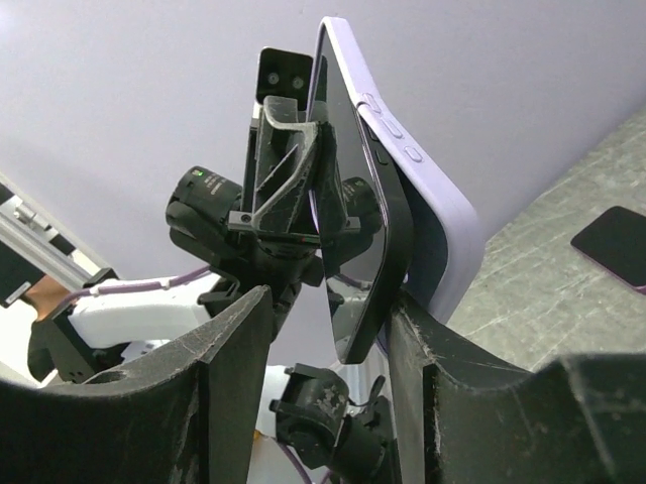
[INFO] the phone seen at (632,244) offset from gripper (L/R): 30.5 centimeters right.
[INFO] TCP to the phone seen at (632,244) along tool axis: 21.0 centimeters.
